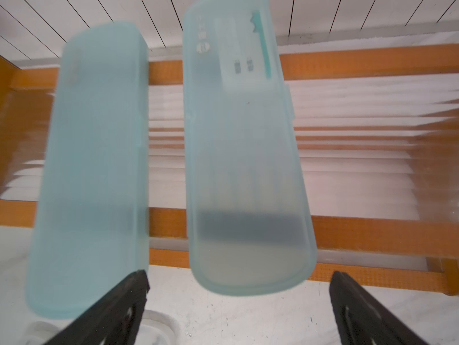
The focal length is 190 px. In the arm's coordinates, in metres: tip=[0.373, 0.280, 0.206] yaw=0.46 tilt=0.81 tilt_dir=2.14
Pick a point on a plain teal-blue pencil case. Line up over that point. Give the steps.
Plain teal-blue pencil case: pixel (95, 178)
Where the gripper would land: (243, 279)
Error right in the picture ≈ -0.102 m
Error up in the picture ≈ 0.055 m
Picture right, in the arm's axes = (cos(yaw), sin(yaw)) = (cos(0.46), sin(0.46)) = (0.896, 0.444)
Picture up, in the arm's axes = (-sin(yaw), cos(yaw)) = (-0.444, 0.896)
Move = error right × picture right + error up × picture up = -0.102 × (0.896, 0.444) + 0.055 × (-0.444, 0.896) = (-0.116, 0.004) m
Target = tip + move = (0.373, 0.280) + (-0.116, 0.004) = (0.257, 0.284) m
Distance to move = √((-0.116)² + 0.004²) = 0.116 m
Lined up before the move (within 0.02 m)? 0.116 ≥ 0.02, so no
